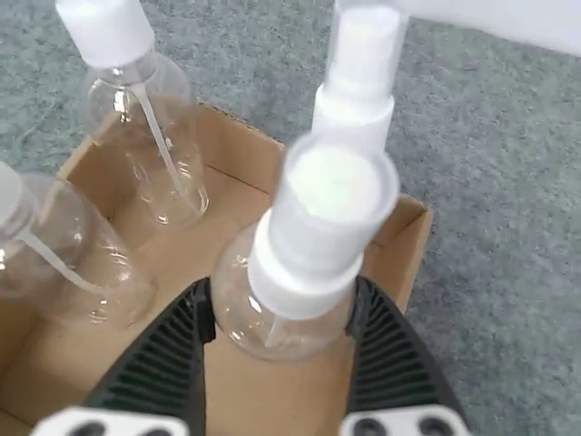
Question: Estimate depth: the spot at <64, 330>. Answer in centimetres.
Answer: The spot at <64, 330> sits about 25.5 cm away.

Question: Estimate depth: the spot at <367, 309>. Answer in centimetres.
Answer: The spot at <367, 309> sits about 11.5 cm away.

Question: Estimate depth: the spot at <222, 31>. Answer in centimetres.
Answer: The spot at <222, 31> sits about 38.3 cm away.

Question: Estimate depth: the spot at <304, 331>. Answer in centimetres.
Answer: The spot at <304, 331> sits about 11.7 cm away.

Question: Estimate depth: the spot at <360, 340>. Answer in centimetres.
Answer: The spot at <360, 340> sits about 10.5 cm away.

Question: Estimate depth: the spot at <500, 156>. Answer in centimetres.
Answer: The spot at <500, 156> sits about 35.1 cm away.

